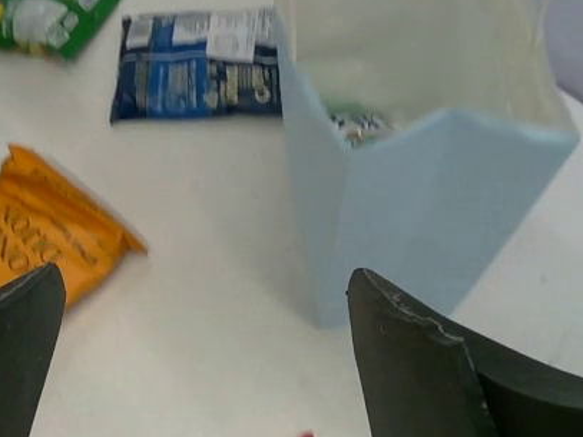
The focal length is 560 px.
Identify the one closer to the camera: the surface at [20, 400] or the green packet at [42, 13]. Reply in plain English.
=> In this photo, of the surface at [20, 400] and the green packet at [42, 13], the one closer to the camera is the surface at [20, 400].
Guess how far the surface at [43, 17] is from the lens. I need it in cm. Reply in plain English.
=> The camera sees the surface at [43, 17] at a depth of 61.7 centimeters.
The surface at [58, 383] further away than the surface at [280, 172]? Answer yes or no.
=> No
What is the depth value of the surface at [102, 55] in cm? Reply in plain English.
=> The surface at [102, 55] lies at roughly 63.7 centimeters from the camera.
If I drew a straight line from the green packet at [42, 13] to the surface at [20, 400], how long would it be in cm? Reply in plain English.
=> A string stretched from the green packet at [42, 13] to the surface at [20, 400] would measure 61.6 centimeters.
